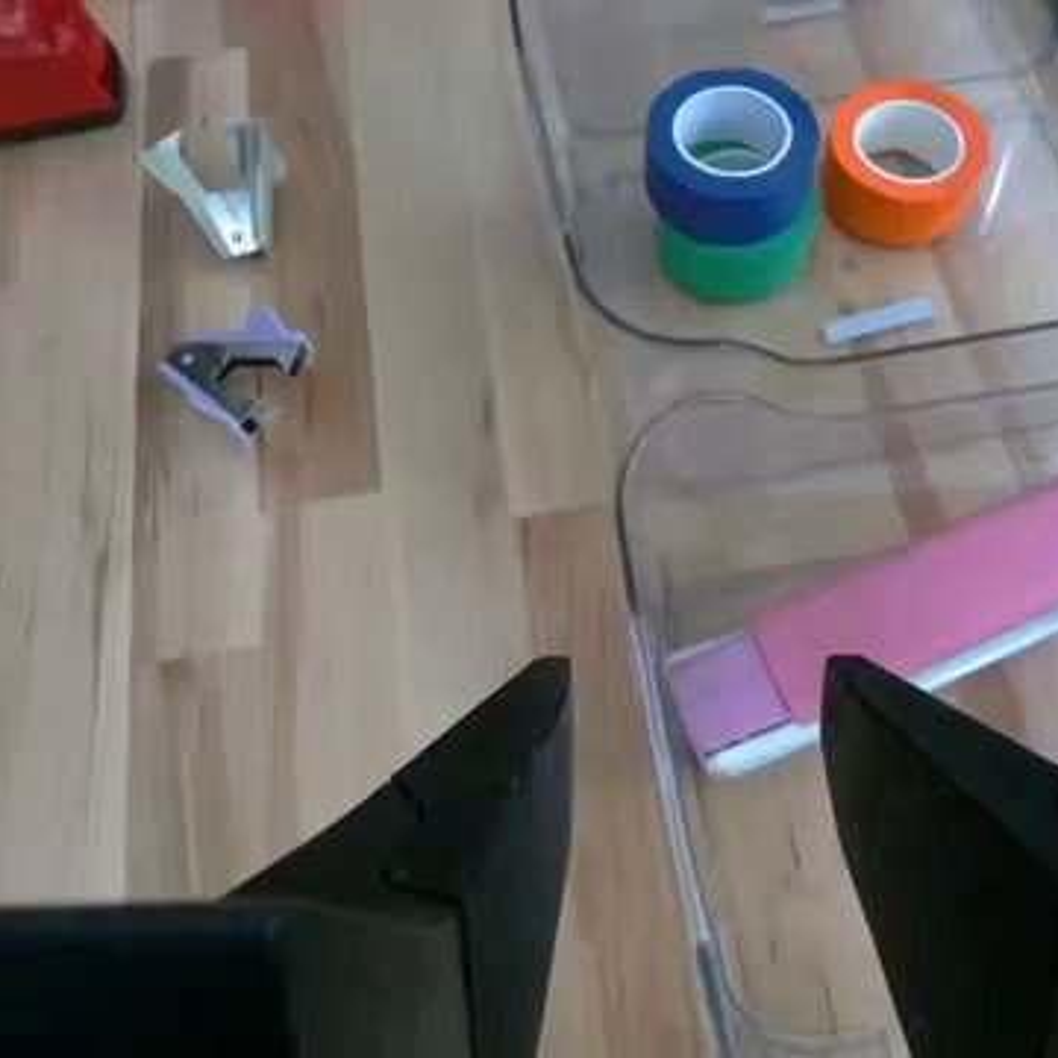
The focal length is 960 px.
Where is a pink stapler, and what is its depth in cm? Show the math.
Position in the image: (988, 589)
Endpoints: (958, 524), (1014, 650)
Size in the image = sqrt((1014 - 958)**2 + (650 - 524)**2) = 138 px
Real size ~ 3.7 cm
Depth = focal length * real size / size in the image = 960 * 3.7 / 138 = 25.7 cm
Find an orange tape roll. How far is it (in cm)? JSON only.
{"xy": [906, 157], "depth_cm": 38.5}
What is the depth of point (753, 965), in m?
0.28
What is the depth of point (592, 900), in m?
0.29
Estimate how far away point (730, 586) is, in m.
0.33
